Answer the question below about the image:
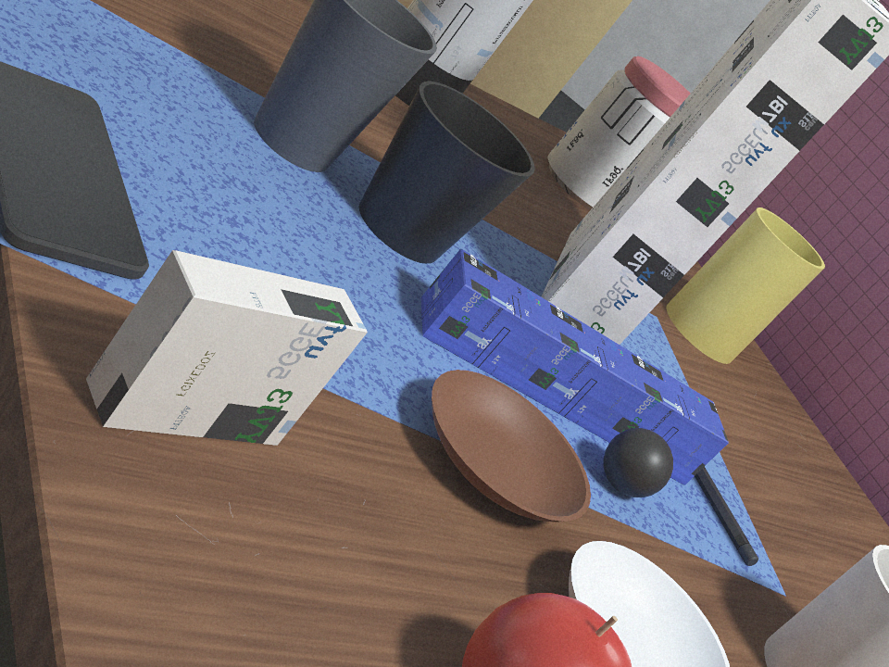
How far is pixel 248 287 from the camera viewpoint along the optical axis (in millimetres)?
474

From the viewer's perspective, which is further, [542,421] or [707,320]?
[707,320]

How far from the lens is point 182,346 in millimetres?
464

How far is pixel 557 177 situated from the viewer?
106.4 centimetres

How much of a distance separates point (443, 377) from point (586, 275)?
0.600ft

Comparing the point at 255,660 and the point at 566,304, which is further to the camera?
the point at 566,304

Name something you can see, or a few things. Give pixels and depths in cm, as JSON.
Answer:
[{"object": "jar", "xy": [614, 130], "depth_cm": 102.9}]

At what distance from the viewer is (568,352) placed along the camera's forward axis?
709 millimetres

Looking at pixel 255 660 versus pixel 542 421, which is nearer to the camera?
pixel 255 660

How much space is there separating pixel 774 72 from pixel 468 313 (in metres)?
0.228

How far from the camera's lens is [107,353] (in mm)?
483

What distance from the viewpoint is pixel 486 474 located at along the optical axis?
62.2cm

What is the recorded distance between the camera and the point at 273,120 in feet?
2.470

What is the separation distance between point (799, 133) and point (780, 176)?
426mm

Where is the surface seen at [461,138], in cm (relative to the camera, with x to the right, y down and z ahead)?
(1.1, -12.6, 79.3)

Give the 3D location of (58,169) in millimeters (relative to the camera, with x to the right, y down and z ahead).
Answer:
(-182, -78, 578)

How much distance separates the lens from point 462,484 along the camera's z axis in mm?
610

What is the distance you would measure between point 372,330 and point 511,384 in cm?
9.9
